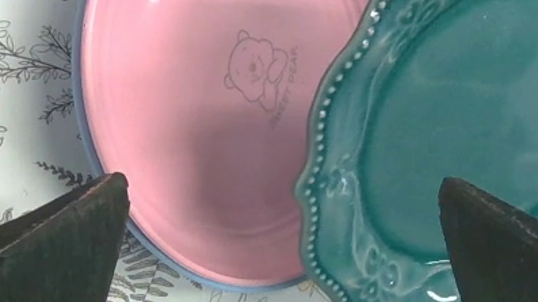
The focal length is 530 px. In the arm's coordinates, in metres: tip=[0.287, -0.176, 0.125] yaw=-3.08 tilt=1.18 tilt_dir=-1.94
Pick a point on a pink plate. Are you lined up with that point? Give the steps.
Pink plate: pixel (220, 53)
Spot straight below the gripper: (107, 187)
Gap right in the image ≈ 0.044 m
Gap up in the image ≈ 0.062 m
Image right, in the arm's axes = (cos(yaw), sin(yaw)) = (cos(-3.08), sin(-3.08)) = (-0.998, -0.062)
Image up, in the arm's axes = (-sin(yaw), cos(yaw)) = (0.062, -0.998)
Move = gap right × image right + gap up × image up = 0.044 × (-0.998, -0.062) + 0.062 × (0.062, -0.998) = (-0.040, -0.065) m
New position = tip + move = (0.287, -0.176) + (-0.040, -0.065) = (0.247, -0.241) m
Distance to move = √((-0.040)² + (-0.065)²) = 0.076 m
Lined up (within 0.02 m)? 0.076 ≥ 0.02, so no
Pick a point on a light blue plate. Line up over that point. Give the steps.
Light blue plate: pixel (178, 263)
Spot straight below the gripper: (107, 187)
Gap right in the image ≈ 0.015 m
Gap up in the image ≈ -0.030 m
Image right, in the arm's axes = (cos(yaw), sin(yaw)) = (cos(-3.08), sin(-3.08)) = (-0.998, -0.062)
Image up, in the arm's axes = (-sin(yaw), cos(yaw)) = (0.062, -0.998)
Move = gap right × image right + gap up × image up = 0.015 × (-0.998, -0.062) + (-0.030) × (0.062, -0.998) = (-0.017, 0.029) m
New position = tip + move = (0.287, -0.176) + (-0.017, 0.029) = (0.270, -0.147) m
Distance to move = √((-0.017)² + 0.029²) = 0.034 m
Already lined up (within 0.02 m)? 0.034 ≥ 0.02, so no
